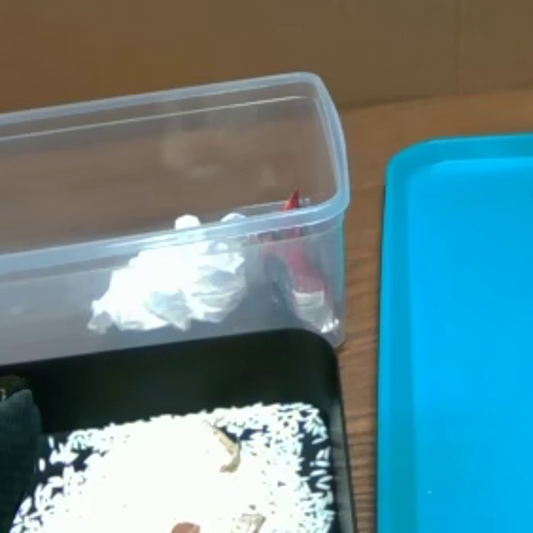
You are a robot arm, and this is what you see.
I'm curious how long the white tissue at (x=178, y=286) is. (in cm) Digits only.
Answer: 6.4
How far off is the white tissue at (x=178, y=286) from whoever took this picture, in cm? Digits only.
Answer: 28.4
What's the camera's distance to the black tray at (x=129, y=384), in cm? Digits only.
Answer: 28.9
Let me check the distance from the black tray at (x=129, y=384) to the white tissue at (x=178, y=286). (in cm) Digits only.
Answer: 5.3
